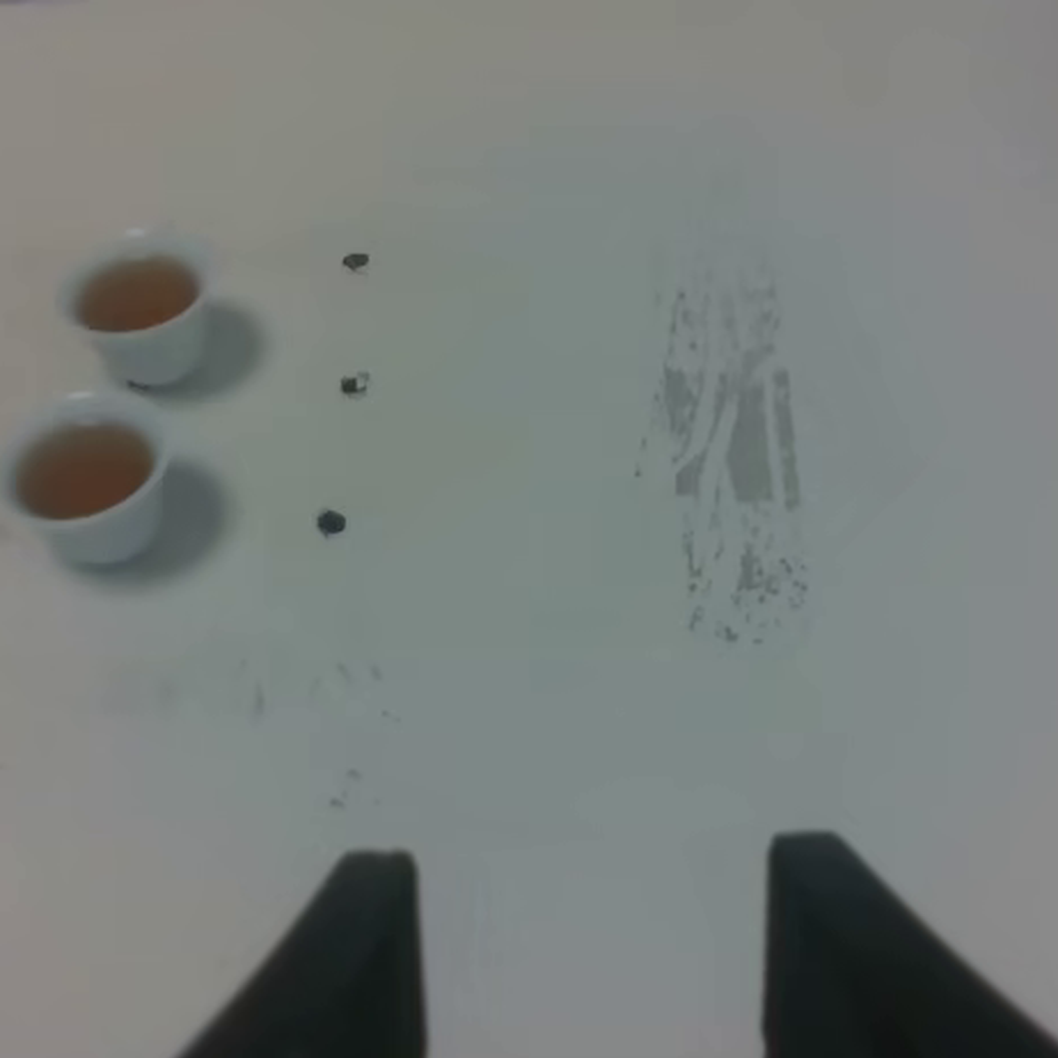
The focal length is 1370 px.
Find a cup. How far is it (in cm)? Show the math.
Position in the image: (83, 468)
Edges: (37, 414), (155, 532)
Span in pixels = √((155 - 37)² + (532 - 414)²) = 167 px
Physical span ≈ 5.4 cm
Depth = focal length · physical span / span in pixels = 1370 · 5.4 / 167 = 44.3 cm
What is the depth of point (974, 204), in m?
0.578
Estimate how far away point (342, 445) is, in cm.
50.5
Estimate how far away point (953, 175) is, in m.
0.590
